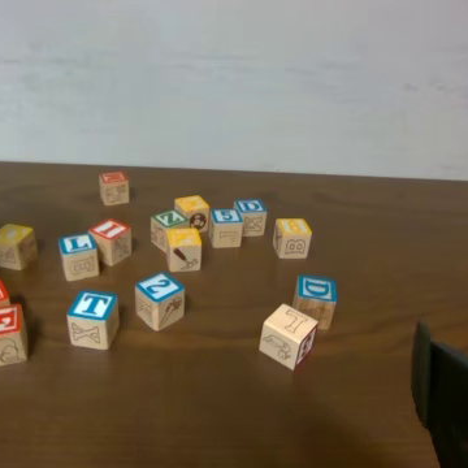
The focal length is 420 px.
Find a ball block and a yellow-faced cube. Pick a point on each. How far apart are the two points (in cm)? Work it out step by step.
Ball block: pixel (92, 317), depth ≈ 30.4 cm
Yellow-faced cube: pixel (12, 241), depth ≈ 38.4 cm
Difference across the image ≈ 10.8 cm
Depth difference = 38.4 − 30.4 = 8.0 cm
Straight-line distance = √(difference across the image² + depth difference²) = √(10.8² + 8.0²) = 13.4 cm
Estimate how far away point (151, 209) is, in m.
0.510
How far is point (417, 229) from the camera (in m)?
0.503
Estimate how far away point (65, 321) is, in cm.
34.2
